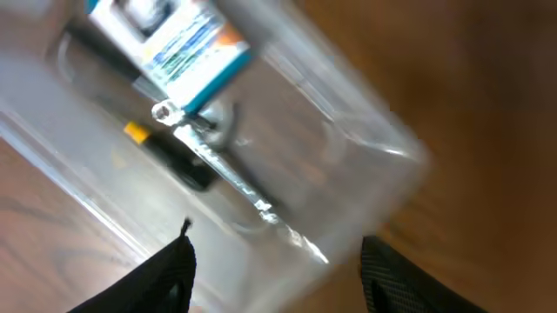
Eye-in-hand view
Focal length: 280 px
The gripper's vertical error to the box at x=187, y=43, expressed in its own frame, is 5.7 cm up.
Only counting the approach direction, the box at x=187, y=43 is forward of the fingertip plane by 20.0 cm.
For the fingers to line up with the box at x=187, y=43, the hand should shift 8.1 cm to the left.
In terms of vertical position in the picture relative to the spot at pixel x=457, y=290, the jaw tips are further up.
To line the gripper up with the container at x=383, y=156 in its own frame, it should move 10.9 cm to the right and 5.0 cm down.
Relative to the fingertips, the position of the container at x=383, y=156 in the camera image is higher.
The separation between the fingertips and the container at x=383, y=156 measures 22.6 cm.
